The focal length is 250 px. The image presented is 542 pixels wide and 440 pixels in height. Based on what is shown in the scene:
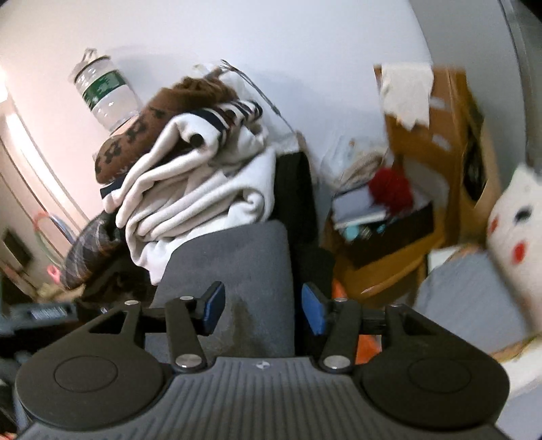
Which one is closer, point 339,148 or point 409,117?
point 409,117

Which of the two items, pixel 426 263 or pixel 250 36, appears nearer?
pixel 426 263

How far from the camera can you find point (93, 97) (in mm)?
639

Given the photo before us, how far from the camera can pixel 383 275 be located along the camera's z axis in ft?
2.113

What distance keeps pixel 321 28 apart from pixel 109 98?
785 millimetres

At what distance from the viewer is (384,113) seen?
77.5 cm

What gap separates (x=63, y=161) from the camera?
3.171ft

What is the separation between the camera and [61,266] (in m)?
0.406

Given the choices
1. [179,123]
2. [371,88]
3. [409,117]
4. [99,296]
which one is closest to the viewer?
[179,123]

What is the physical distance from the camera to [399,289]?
66.3 centimetres

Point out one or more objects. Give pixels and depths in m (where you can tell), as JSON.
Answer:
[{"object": "water bottle", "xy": [105, 94]}, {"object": "white plush", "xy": [515, 229]}, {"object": "white garment", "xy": [203, 196], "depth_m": 0.283}, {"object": "cardboard box", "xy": [447, 135], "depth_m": 0.497}, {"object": "cluttered wooden shelf", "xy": [379, 219], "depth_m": 0.623}, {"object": "grey chair seat", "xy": [244, 250]}]

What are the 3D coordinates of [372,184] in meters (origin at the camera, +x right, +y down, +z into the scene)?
(0.349, -0.137, 0.755)

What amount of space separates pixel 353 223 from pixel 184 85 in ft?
1.776

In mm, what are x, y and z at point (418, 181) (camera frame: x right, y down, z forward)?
(560, -165, 784)

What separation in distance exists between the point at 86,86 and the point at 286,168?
2.786 ft

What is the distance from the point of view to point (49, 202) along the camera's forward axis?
6.756 feet

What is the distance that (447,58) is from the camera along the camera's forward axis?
569 mm

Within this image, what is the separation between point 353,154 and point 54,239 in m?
3.333
